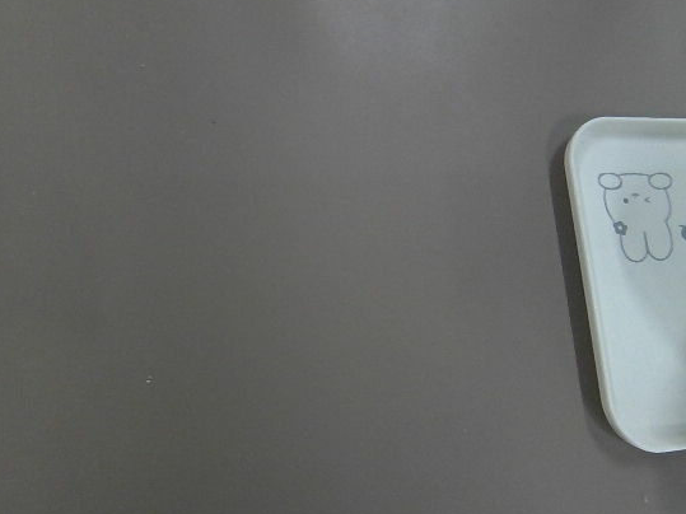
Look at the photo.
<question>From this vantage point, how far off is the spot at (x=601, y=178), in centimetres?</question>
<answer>41.5 cm.</answer>
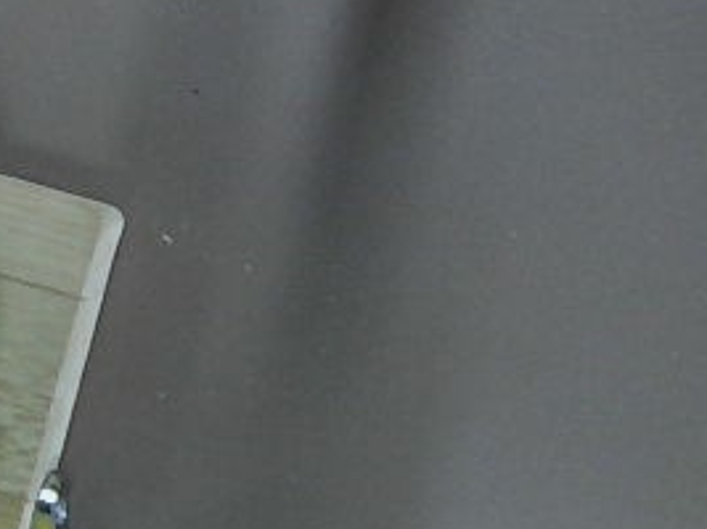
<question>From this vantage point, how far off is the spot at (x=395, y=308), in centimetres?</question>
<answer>27.8 cm.</answer>
